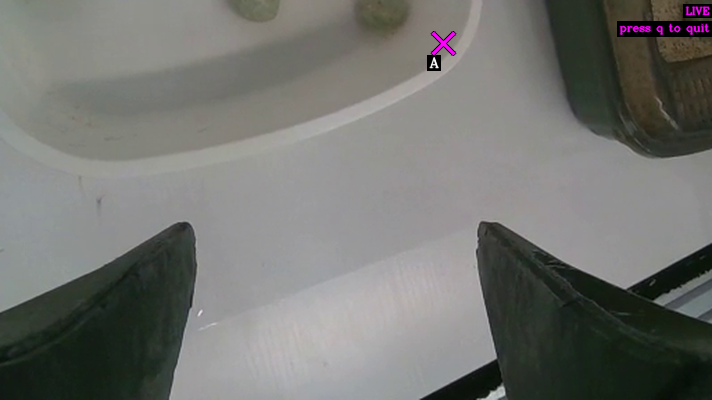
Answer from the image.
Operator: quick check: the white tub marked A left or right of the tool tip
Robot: Right
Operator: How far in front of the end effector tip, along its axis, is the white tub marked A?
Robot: 183 millimetres
